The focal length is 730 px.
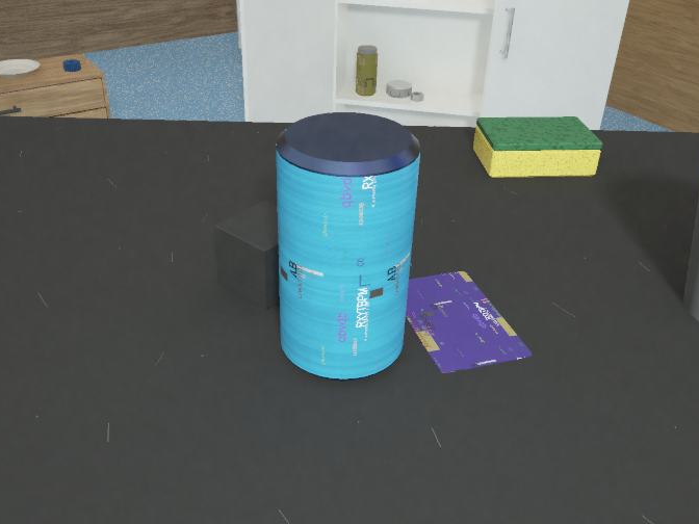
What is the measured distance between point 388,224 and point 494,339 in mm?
117

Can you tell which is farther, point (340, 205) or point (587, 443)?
point (587, 443)

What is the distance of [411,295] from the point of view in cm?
43.5

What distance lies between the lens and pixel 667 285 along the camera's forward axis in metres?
0.455

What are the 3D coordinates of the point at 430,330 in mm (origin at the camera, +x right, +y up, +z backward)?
(45, -38, -407)

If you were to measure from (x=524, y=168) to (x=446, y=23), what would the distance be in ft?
6.259

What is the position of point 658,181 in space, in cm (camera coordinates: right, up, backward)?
(24.7, 6.4, -58.2)

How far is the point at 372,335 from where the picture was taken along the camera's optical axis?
0.354 m

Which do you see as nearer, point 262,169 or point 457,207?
point 457,207

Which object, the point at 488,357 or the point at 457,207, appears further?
the point at 457,207

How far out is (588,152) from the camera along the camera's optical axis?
1.877 ft

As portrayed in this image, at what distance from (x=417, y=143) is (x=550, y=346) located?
0.146 metres

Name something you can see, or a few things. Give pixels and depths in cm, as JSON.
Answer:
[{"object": "sponge", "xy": [536, 147], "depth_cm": 56.5}, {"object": "card", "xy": [460, 323], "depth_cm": 41.3}, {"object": "can", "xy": [344, 241], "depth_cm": 32.1}]

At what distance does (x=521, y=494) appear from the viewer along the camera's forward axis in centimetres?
31.4

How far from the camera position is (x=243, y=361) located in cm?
38.1

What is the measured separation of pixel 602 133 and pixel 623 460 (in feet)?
1.328

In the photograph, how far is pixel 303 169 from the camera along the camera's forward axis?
0.309m

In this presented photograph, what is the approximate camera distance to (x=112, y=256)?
0.463 m
